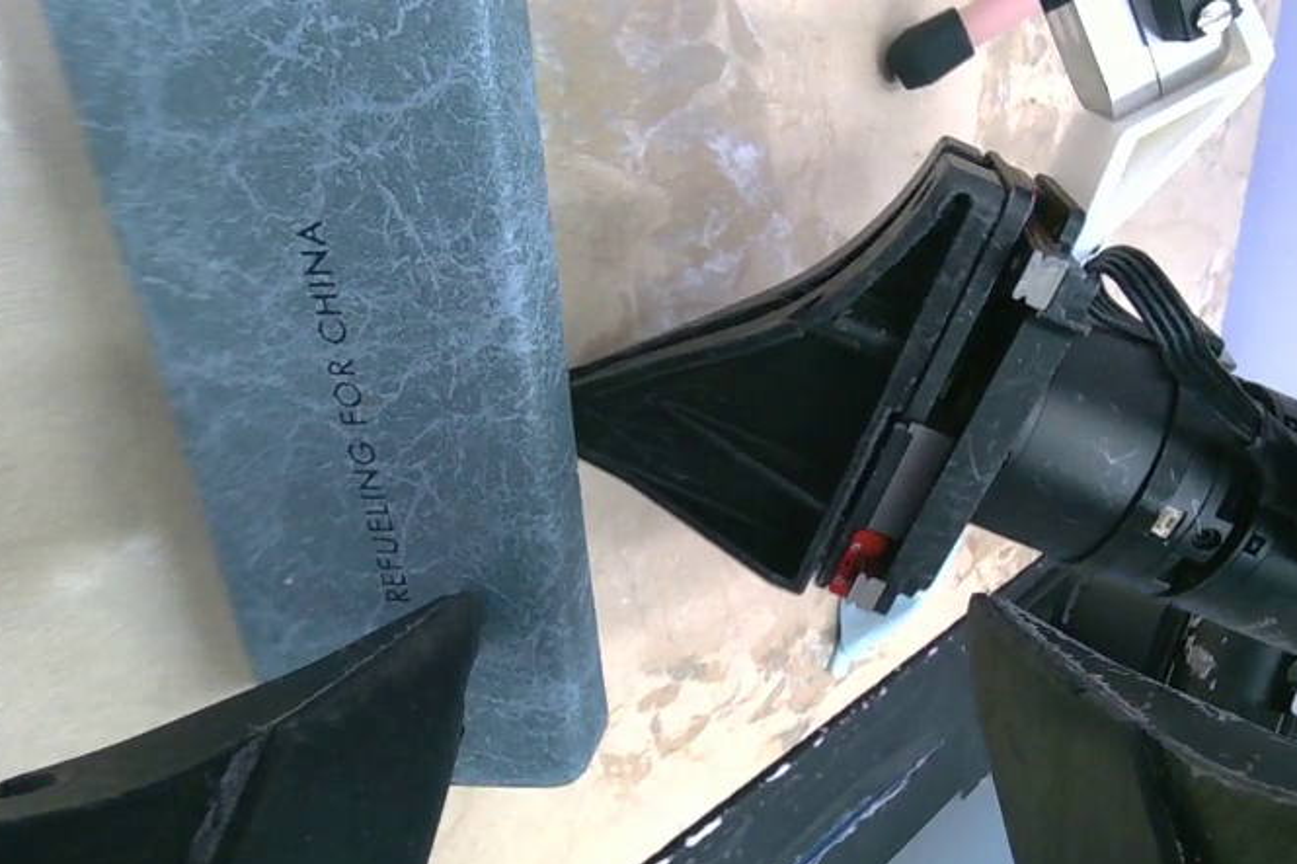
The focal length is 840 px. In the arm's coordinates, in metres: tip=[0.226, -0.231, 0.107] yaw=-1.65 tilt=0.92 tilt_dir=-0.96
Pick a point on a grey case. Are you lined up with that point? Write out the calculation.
Grey case: at (316, 147)
Going straight down, the gripper lands at: (453, 486)
Gap right in the image ≈ -0.044 m
Gap up in the image ≈ 0.077 m
Image right, in the arm's axes = (cos(yaw), sin(yaw)) = (cos(-1.65), sin(-1.65)) = (-0.079, -0.997)
Image up, in the arm's axes = (-sin(yaw), cos(yaw)) = (0.997, -0.079)
Move = gap right · image right + gap up · image up = -0.044 · (-0.079, -0.997) + 0.077 · (0.997, -0.079) = (0.080, 0.038) m
Goal = tip + move = (0.226, -0.231) + (0.080, 0.038) = (0.306, -0.193) m
Distance to move = √(0.080² + 0.038²) = 0.089 m
Lined up (within 0.02 m)? 0.089 ≥ 0.02, so no
